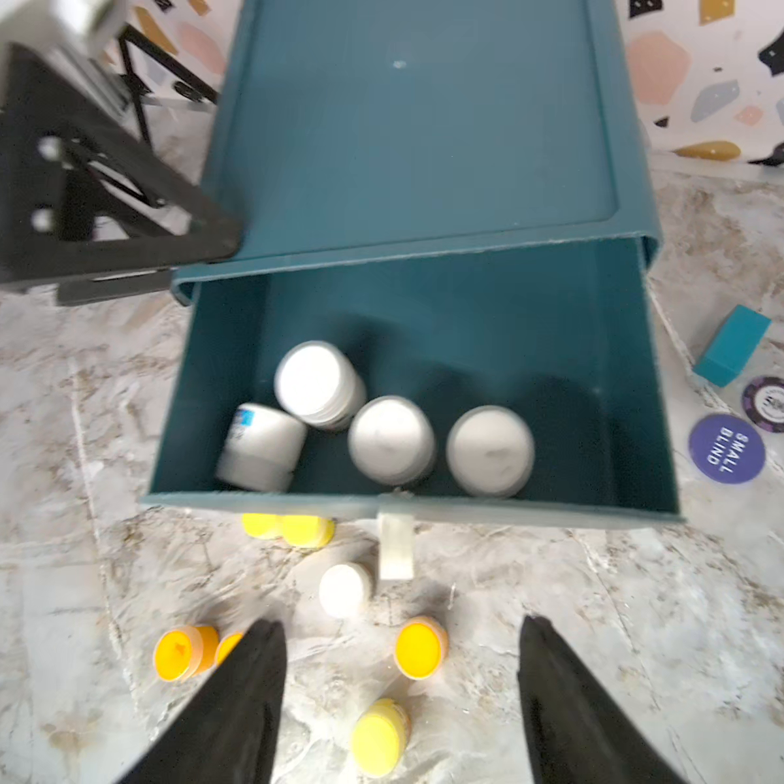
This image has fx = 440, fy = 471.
**Forward distance along the gripper's pointing direction, fingertips to the block @ x=730, y=343?
[A] 14 cm
[B] 24 cm**
B

**Is the block @ x=730, y=343 on the gripper's right or left side?
[A] right
[B] left**
A

